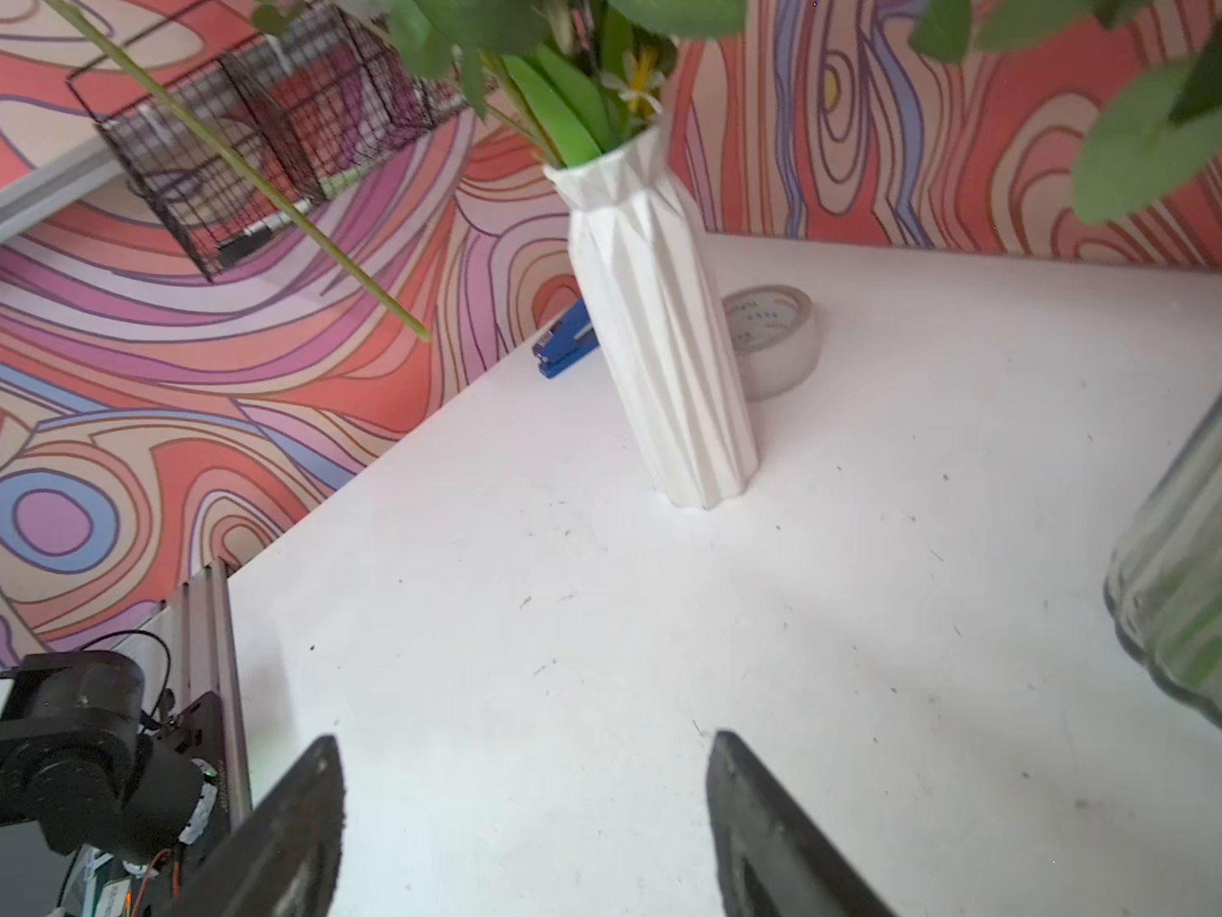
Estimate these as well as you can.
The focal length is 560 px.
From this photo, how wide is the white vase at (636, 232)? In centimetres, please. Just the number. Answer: 7.9
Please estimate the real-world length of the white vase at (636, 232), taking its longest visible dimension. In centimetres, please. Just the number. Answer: 23.7
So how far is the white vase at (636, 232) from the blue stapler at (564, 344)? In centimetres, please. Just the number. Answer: 32.6
